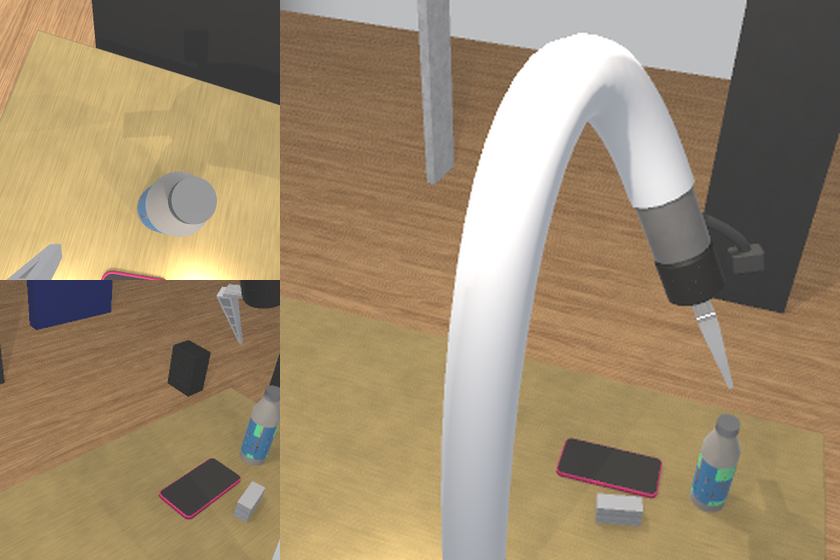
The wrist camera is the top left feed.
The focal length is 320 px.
1. how far left or right do the fingers have to go to be in line with the bottle
Give it in centimetres.
left: 0.3
2. How far in front of the end effector tip, along its axis, is the bottle in centimetres?
8.2
